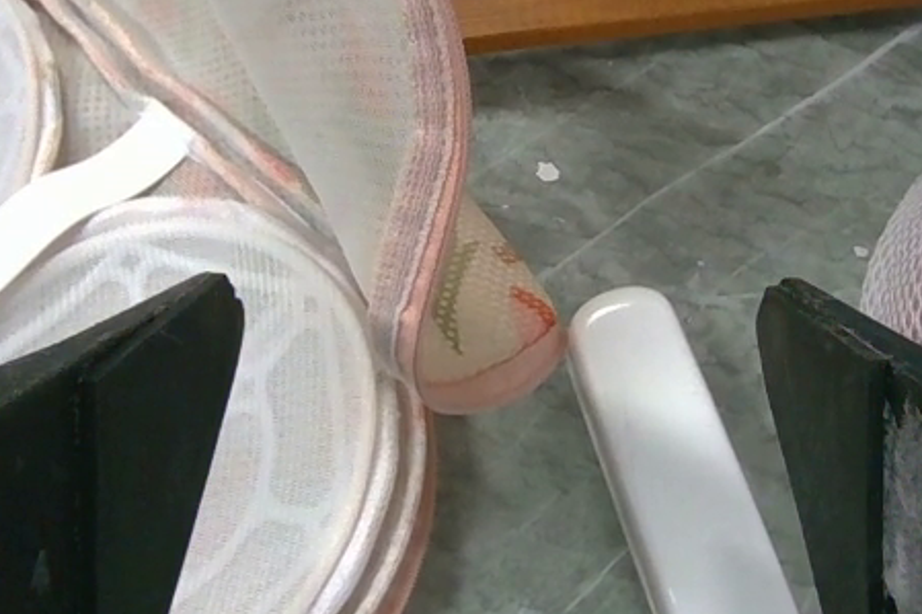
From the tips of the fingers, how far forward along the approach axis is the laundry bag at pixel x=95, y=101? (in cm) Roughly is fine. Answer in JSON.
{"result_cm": 13}
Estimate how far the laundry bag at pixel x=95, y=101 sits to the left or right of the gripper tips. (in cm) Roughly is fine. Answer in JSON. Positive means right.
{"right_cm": -14}
